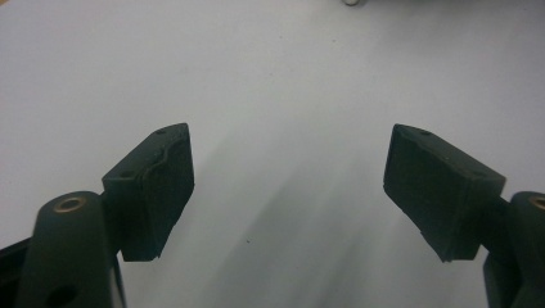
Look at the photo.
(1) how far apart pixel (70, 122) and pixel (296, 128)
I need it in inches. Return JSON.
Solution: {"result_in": 5.7}
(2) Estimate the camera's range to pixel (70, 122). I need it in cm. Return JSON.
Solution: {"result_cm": 17.7}
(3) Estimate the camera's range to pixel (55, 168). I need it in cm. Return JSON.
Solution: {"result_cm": 15.9}
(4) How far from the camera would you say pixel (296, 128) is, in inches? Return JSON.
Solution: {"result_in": 6.0}
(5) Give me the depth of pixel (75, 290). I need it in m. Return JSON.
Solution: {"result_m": 0.049}
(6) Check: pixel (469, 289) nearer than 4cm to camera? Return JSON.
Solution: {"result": false}
